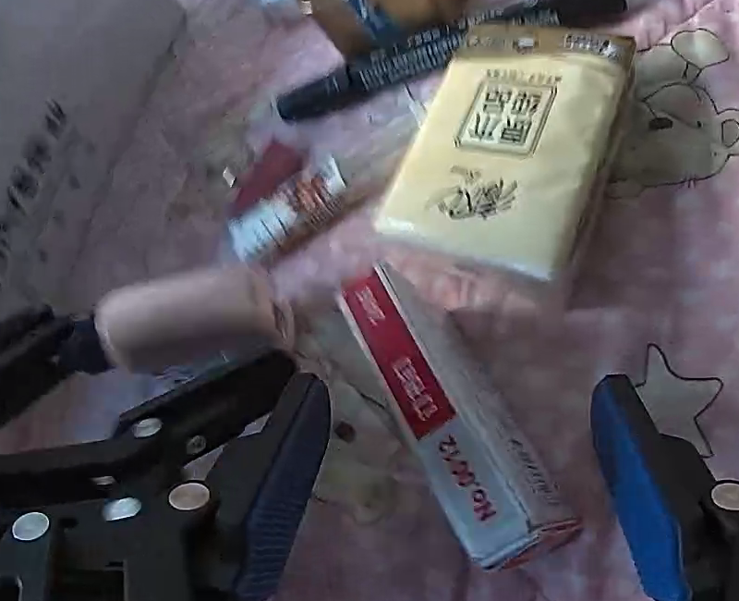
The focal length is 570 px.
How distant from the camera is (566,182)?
0.408ft

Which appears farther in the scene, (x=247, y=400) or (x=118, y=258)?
(x=118, y=258)

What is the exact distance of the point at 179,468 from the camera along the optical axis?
0.12m

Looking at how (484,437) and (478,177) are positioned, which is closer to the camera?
(484,437)

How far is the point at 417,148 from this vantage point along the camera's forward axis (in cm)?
15.2

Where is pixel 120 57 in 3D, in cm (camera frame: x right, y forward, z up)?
(-14.9, 28.6, 13.3)

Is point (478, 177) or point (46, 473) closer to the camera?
point (46, 473)

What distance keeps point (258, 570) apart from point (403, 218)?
9.7 centimetres

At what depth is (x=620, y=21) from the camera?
15.9 centimetres

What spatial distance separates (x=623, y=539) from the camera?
11.5 centimetres

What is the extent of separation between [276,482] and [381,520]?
0.222 feet

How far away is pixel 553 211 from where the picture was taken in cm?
12.4

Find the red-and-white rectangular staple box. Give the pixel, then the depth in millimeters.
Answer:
(459, 425), 113 millimeters

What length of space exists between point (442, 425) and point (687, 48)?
5.33 inches

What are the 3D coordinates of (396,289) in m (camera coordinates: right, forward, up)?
(0.006, 0.127, 0.002)

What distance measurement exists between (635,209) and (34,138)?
27.4 cm

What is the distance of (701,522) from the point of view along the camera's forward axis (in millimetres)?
68

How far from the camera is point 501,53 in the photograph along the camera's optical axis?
0.15 m
